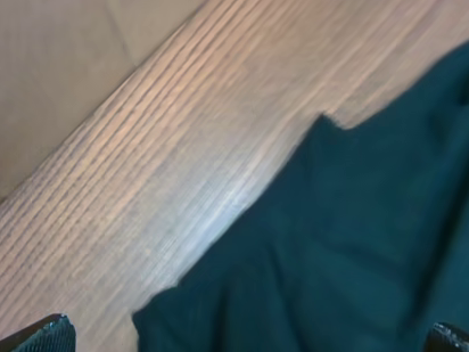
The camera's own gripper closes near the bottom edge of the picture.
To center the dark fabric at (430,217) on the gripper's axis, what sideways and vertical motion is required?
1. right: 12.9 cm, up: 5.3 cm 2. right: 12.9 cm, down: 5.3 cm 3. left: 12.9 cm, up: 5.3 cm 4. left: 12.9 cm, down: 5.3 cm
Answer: 2
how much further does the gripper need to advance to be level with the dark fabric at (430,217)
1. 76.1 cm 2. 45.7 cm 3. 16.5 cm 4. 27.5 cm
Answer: 3
